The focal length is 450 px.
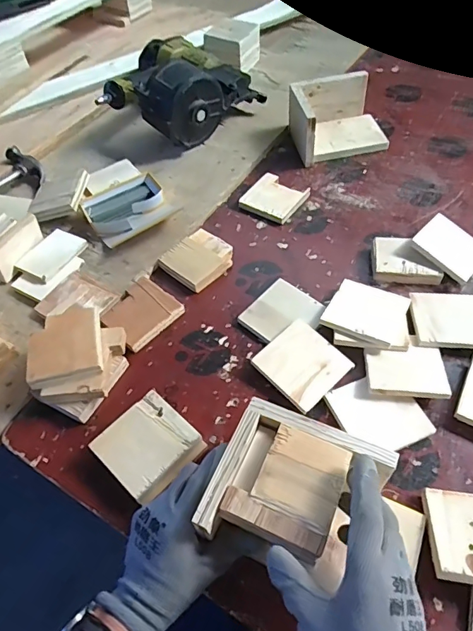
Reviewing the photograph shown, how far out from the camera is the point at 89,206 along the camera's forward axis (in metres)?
0.723

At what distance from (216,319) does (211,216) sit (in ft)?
0.675

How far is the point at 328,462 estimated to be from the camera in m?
0.398

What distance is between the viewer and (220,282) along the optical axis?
0.656 meters

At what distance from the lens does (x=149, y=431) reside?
492 mm

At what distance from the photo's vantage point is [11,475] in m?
1.133

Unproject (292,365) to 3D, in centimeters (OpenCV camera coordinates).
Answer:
(6.7, 6.0, 54.3)

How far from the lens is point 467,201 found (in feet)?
2.331

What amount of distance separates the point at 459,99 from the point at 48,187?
0.771m

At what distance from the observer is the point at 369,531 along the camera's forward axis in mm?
334

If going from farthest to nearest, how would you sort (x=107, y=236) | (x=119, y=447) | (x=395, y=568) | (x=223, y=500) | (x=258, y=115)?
(x=258, y=115) → (x=107, y=236) → (x=119, y=447) → (x=223, y=500) → (x=395, y=568)

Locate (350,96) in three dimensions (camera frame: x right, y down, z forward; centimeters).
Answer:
(20.4, -39.1, 81.2)

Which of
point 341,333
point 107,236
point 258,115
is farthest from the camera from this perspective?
point 258,115

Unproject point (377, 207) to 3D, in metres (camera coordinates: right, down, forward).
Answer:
(0.224, -0.171, 0.721)

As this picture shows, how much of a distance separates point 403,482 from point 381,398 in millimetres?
91

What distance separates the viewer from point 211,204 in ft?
2.440

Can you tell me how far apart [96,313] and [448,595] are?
1.550ft

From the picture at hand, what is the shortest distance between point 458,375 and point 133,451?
38.6 cm

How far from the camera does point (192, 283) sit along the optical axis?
2.045 ft

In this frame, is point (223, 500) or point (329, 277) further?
point (329, 277)

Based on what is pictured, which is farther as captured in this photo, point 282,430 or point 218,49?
point 218,49

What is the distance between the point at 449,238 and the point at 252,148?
0.381 metres

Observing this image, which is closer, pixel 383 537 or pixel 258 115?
pixel 383 537
